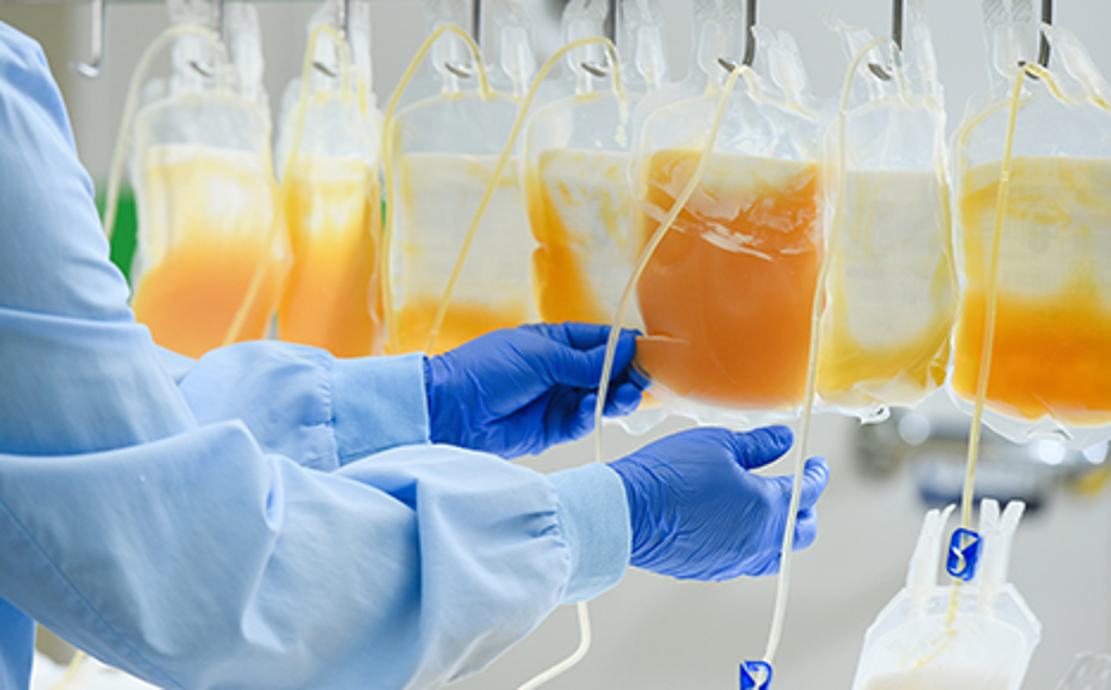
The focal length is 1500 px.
Input: Looking at the picture, what's the actual width of the blue nitrile glove at pixel (714,503)? In cm, please. Format: JSON
Output: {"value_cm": 8.9}
Input: Looking at the picture, what's the actual width of the orange plasma bag at pixel (733,239)? In cm, please. Format: JSON
Output: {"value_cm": 10.8}
Input: Estimate the actual length of the orange plasma bag at pixel (733,239). In cm, please. Format: JSON
Output: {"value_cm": 23.9}
Input: If you measured straight from the plastic tubing at pixel (812,372) to the orange plasma bag at pixel (733,239) with a ruler, what would you get? In cm, please. Format: JSON
Output: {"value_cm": 9.0}
Input: How far is the plastic tubing at pixel (812,372) from me, looking through this camera? In cm, please. Format: JSON
Output: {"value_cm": 84.6}
Input: Estimate the camera's range to the blue nitrile glove at pixel (714,503). In cm, please. Format: JSON
Output: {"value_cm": 87.8}
